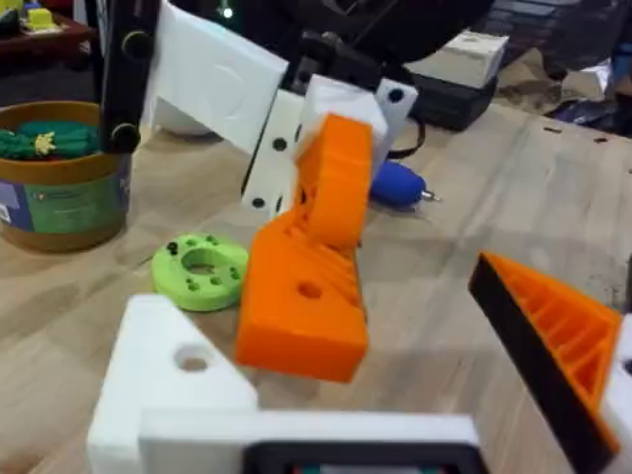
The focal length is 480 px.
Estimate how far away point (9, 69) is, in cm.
343.0
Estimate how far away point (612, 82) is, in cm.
123.0
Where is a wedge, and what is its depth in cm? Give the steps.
Pixel: (306, 269)
Edge pixels: (253, 237), (356, 250)
Apparent size = √((356 - 253)² + (250 - 237)²) = 104 px
Real size ≈ 3.8 cm
Depth = focal length × real size / apparent size = 480 × 3.8 / 104 = 17.5 cm
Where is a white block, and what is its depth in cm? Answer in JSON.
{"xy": [181, 382], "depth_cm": 12.6}
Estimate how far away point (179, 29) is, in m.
0.290
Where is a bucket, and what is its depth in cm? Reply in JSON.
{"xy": [52, 178], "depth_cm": 39.1}
